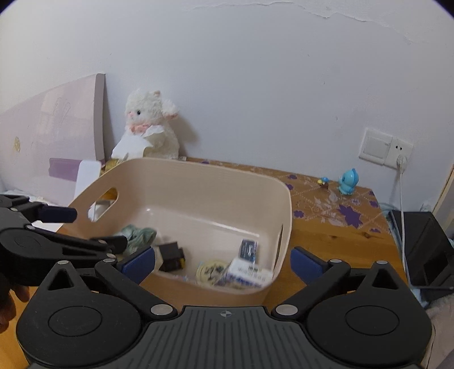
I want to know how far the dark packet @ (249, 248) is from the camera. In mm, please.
Approximately 325 millimetres.

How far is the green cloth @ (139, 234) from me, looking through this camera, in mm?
I'd estimate 313 millimetres.

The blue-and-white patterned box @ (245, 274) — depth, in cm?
Roughly 20.1 centimetres.

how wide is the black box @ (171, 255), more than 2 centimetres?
yes

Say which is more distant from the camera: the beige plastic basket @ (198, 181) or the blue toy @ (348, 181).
I'd go with the blue toy.

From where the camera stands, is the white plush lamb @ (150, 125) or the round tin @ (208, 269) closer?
Should be the round tin.

